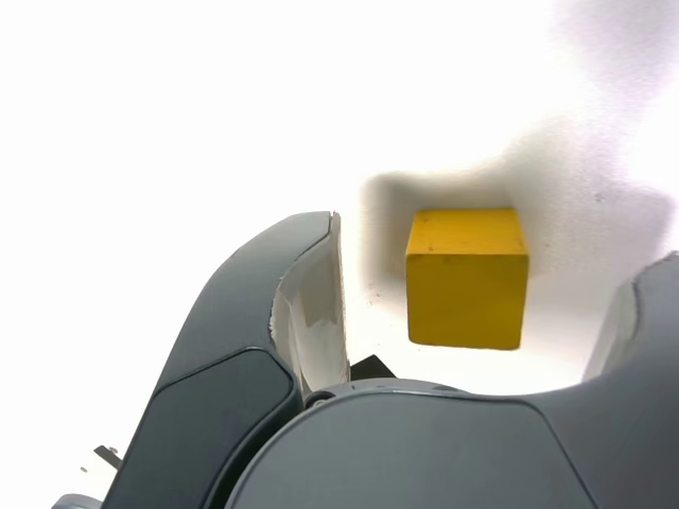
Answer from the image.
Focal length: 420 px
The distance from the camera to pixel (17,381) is 33 cm.
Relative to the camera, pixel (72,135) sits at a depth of 20 cm.
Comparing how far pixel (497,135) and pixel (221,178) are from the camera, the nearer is pixel (497,135).
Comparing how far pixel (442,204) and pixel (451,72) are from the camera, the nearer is pixel (451,72).
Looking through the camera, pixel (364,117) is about 16 cm away.
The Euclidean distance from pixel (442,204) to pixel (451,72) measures 5 cm.
